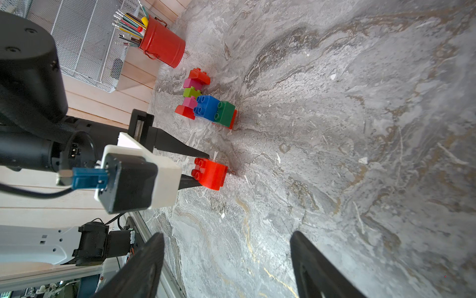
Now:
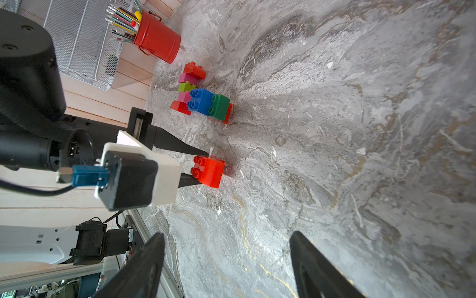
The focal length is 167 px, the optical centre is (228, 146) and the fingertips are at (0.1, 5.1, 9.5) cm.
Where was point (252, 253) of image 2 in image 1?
[256, 257]
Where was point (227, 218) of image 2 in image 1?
[231, 221]
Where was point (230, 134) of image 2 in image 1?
[235, 140]
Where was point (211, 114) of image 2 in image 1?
[216, 120]
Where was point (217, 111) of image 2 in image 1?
[222, 117]
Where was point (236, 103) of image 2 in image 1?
[241, 109]
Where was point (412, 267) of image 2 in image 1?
[411, 273]
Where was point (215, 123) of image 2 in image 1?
[219, 128]
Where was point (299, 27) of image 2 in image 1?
[303, 39]
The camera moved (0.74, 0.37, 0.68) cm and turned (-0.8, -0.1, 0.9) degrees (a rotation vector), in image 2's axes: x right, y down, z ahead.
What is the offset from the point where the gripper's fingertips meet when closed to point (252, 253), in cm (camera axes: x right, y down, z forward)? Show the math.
In image 1: (256, 257)
Lens distortion: small
Corrected for the turn = (256, 257) rotated by (0.8, 0.1, -0.9) degrees = (258, 253)
Parallax in x = 258 - 252 = 6 px, too small to triangulate
Estimated depth ≈ 19.5 cm
Right of the camera ≈ 2.8 cm
Down from the camera ≈ 11.7 cm
Offset = (right, down, depth) - fingertips = (2.8, 11.7, 19.5) - (0.1, 5.1, 9.5) = (2.7, 6.6, 10.0) cm
Between the fingers? no
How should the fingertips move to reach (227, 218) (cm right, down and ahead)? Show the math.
In image 1: (231, 221)
Lens distortion: small
Corrected for the turn = (231, 221) rotated by (0.8, 0.1, -0.9) degrees = (232, 218)
Parallax in x = 232 - 227 = 5 px, too small to triangulate
Estimated depth ≈ 23.7 cm
Right of the camera ≈ -0.2 cm
Down from the camera ≈ 9.5 cm
Offset = (right, down, depth) - fingertips = (-0.2, 9.5, 23.7) - (0.1, 5.1, 9.5) = (-0.3, 4.4, 14.2) cm
Between the fingers? no
